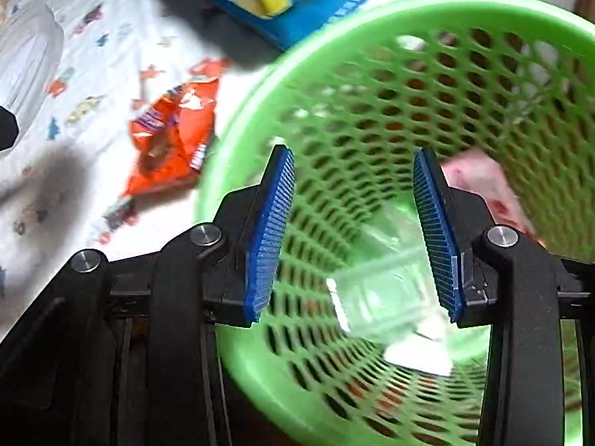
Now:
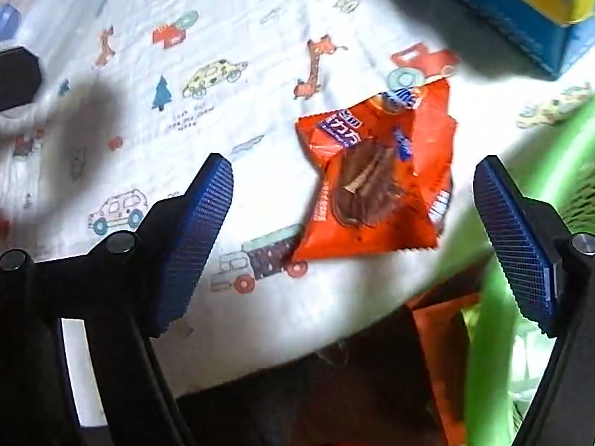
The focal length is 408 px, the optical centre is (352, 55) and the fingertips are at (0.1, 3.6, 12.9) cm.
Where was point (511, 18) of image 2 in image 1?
[258, 24]
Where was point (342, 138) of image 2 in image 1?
[152, 126]
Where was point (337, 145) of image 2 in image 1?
[149, 132]
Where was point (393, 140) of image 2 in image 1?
[172, 117]
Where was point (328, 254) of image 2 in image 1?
[142, 199]
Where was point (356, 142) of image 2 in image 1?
[156, 126]
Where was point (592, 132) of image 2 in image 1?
[269, 89]
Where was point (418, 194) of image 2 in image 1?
[182, 146]
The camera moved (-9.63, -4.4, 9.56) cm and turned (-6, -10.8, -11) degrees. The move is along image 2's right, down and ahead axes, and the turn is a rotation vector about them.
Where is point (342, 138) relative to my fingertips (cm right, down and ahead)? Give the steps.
Same point in image 1: (152, 126)
Lens distortion: too large to triangulate
Estimated depth: about 20.5 cm
Right of the camera = (x - centre x) * depth / focal length = (342 - 352) * 20.5 / 408 = -0.5 cm
Down from the camera = (y - centre y) * depth / focal length = (138 - 55) * 20.5 / 408 = 4.2 cm
Offset = (right, down, depth) - fingertips = (-0.5, 4.2, 20.5) - (0.1, 3.6, 12.9) = (-0.6, 0.6, 7.6) cm
Between the fingers? no
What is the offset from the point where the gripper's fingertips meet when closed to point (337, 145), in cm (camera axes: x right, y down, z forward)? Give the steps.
Same point in image 1: (149, 132)
Lens distortion: too large to triangulate
Estimated depth: about 20.5 cm
Right of the camera = (x - centre x) * depth / focal length = (337 - 352) * 20.5 / 408 = -0.8 cm
Down from the camera = (y - centre y) * depth / focal length = (145 - 55) * 20.5 / 408 = 4.5 cm
Offset = (right, down, depth) - fingertips = (-0.8, 4.5, 20.5) - (0.1, 3.6, 12.9) = (-0.9, 0.9, 7.6) cm
Between the fingers? no
